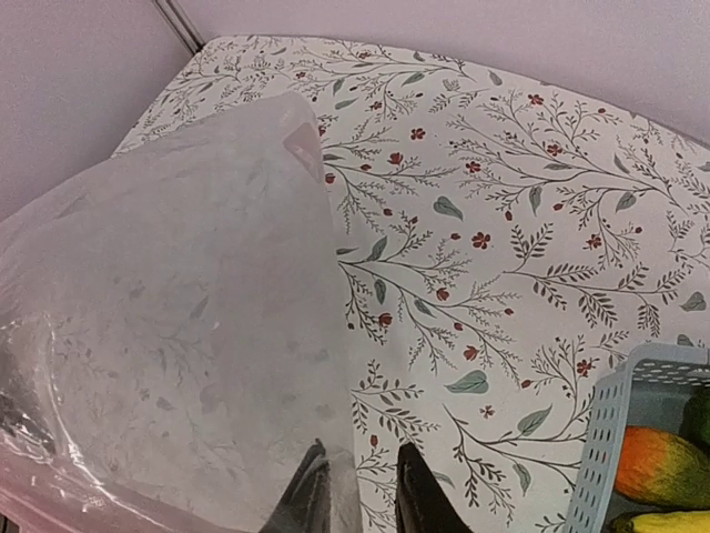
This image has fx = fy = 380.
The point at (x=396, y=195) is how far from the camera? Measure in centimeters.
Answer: The point at (x=396, y=195) sits 36.4 centimeters from the camera.
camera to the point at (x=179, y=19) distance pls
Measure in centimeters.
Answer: From the viewpoint of this photo, the point at (x=179, y=19) is 58.0 centimeters away.
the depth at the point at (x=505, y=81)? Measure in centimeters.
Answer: The range from the camera to the point at (x=505, y=81) is 38.8 centimeters.
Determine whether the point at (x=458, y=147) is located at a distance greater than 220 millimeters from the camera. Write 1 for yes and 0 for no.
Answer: 1
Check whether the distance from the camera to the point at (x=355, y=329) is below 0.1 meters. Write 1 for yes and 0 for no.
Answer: 0
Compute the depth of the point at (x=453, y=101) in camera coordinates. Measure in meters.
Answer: From where the picture was taken, the point at (x=453, y=101) is about 0.394 meters away.
